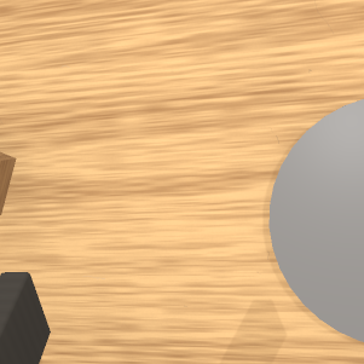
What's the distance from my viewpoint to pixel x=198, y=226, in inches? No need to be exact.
8 in
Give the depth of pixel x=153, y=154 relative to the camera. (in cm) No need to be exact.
20 cm
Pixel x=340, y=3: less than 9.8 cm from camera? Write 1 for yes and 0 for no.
0
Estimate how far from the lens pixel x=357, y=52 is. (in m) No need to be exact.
0.17 m
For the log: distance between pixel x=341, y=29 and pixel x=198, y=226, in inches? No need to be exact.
4 in
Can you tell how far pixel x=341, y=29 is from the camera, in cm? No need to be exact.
17 cm
